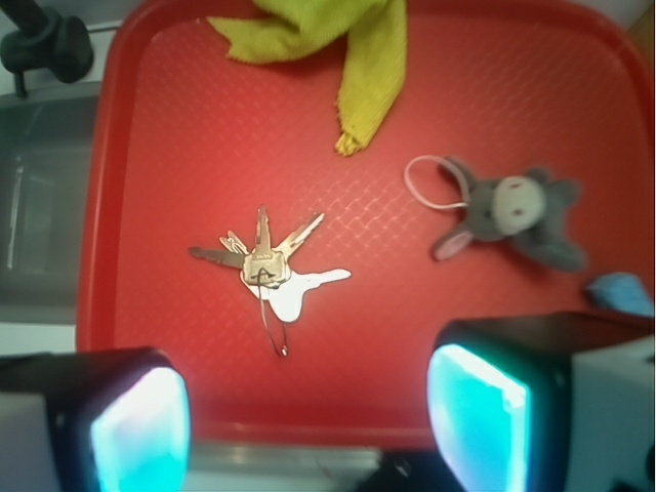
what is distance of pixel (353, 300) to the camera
About 203 mm.
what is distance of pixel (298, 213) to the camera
About 211 mm.
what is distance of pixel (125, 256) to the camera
About 211 mm.
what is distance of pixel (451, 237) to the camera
About 193 mm.
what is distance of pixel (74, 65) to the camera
About 220 mm.
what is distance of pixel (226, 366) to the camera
About 200 mm.
